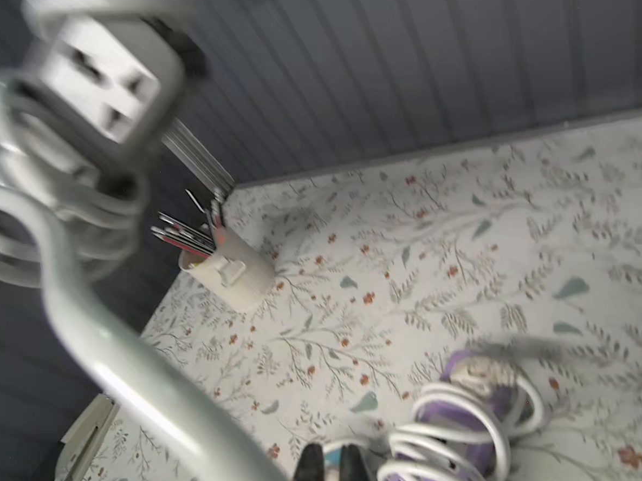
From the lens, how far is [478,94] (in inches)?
19.53

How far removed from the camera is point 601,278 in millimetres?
317

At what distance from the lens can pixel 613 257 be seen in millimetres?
323

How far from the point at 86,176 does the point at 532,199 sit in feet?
1.381

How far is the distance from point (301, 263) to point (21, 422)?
56.8 centimetres

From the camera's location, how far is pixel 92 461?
0.586 m

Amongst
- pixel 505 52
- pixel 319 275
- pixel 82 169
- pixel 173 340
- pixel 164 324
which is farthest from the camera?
pixel 164 324

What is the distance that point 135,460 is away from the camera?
0.529 metres

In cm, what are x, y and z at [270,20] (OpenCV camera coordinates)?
(-7.4, -30.1, 55.6)

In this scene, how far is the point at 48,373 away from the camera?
685 mm

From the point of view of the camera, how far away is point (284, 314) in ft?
1.754

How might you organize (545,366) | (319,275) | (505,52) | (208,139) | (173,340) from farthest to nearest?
1. (208,139)
2. (173,340)
3. (319,275)
4. (505,52)
5. (545,366)

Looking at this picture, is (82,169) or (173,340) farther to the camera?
(173,340)

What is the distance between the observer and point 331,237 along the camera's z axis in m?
0.582

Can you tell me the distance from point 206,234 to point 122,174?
0.404 meters

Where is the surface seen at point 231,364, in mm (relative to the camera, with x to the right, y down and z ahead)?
(-132, 171, 535)

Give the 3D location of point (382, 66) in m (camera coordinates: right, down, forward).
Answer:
(0.089, -0.231, 0.531)

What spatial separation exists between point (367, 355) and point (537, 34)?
0.391 meters

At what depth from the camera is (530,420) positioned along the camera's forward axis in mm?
262

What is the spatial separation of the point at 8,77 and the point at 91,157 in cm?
4.0

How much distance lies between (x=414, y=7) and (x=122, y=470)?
710 millimetres

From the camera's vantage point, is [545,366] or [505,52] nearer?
[545,366]

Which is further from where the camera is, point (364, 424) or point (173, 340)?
point (173, 340)
